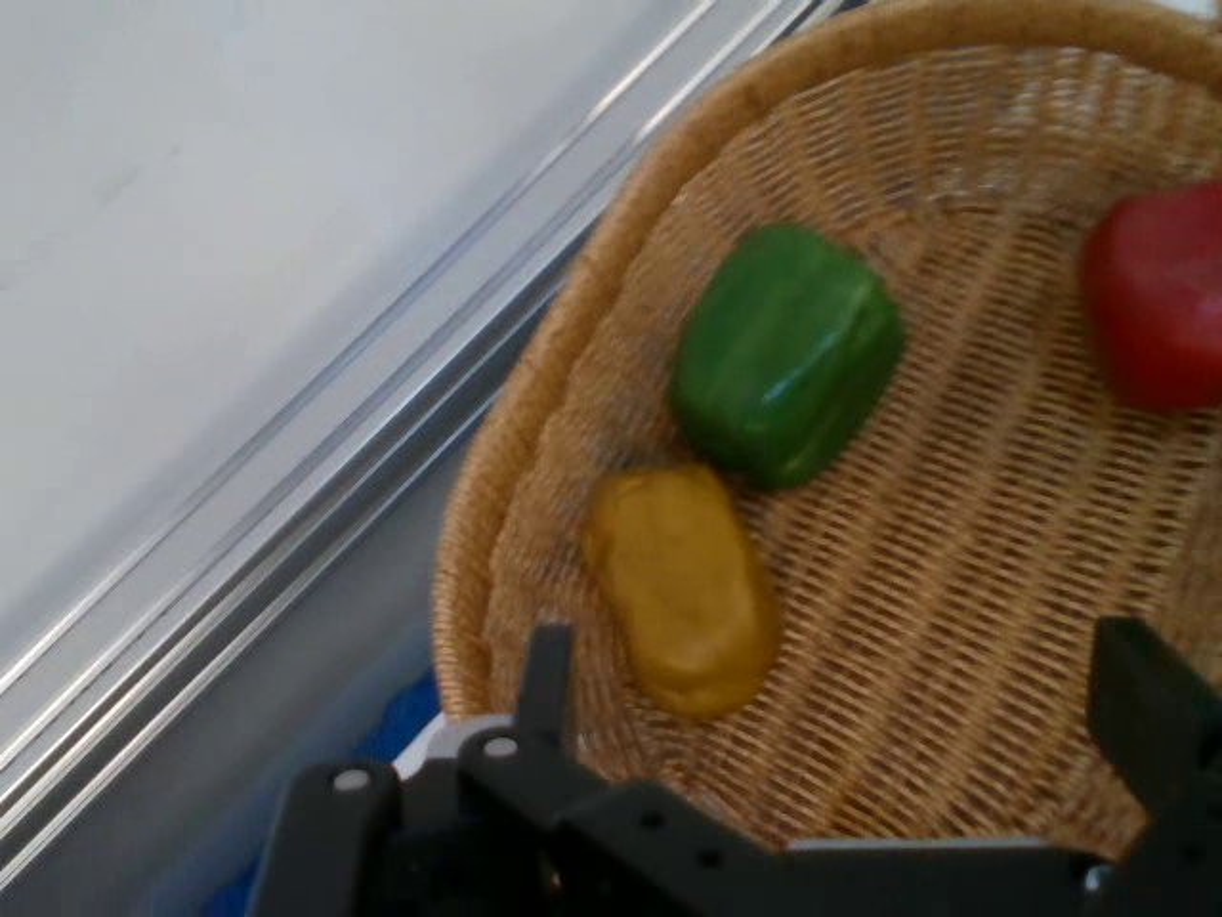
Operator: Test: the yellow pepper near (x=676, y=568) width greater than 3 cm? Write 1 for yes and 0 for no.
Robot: 1
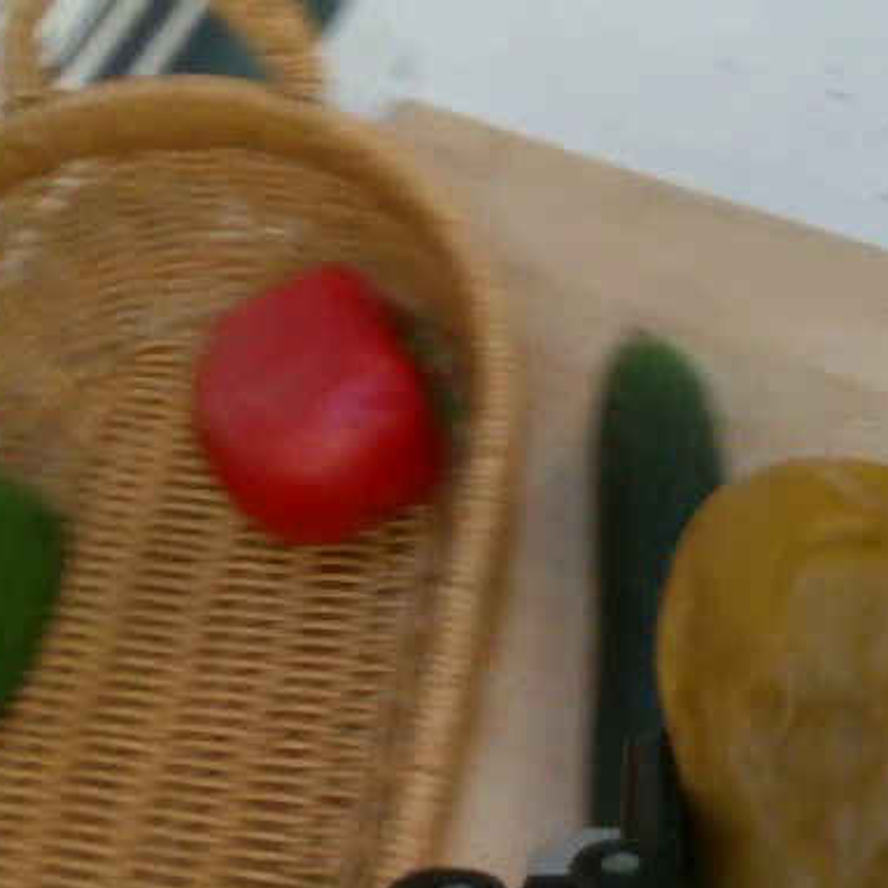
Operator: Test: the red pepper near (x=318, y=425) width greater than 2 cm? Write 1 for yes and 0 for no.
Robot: 1
